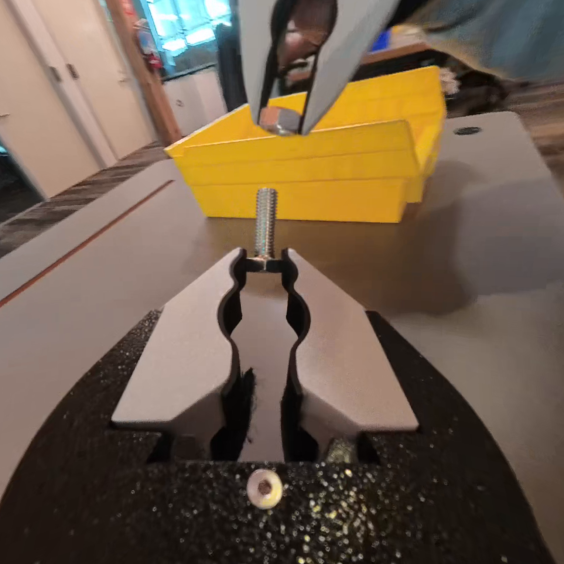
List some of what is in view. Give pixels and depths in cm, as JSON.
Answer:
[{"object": "table", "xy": [482, 234], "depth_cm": 27.8}, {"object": "yellow bin", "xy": [309, 173], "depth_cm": 31.0}, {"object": "bolt", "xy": [265, 223], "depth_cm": 12.9}]

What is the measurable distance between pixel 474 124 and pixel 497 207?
0.869 feet

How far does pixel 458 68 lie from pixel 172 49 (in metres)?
4.535

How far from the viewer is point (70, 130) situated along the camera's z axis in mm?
3590

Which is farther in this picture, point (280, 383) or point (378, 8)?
point (280, 383)

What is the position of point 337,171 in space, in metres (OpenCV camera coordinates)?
(0.052, -0.108, 0.297)

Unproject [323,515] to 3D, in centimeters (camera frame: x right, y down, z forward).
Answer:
(0.6, 3.7, 4.7)

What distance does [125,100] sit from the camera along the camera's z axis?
4.270 m

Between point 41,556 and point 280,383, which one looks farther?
point 280,383

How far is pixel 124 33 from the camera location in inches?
109.44

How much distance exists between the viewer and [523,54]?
0.223 meters

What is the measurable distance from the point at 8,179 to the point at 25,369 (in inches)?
164.25

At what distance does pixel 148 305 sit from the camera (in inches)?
11.60

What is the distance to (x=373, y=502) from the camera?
0.049 m

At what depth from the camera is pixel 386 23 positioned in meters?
0.124

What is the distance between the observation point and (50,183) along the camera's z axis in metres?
3.411

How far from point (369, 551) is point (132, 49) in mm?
3961

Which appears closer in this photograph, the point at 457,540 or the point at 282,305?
the point at 457,540
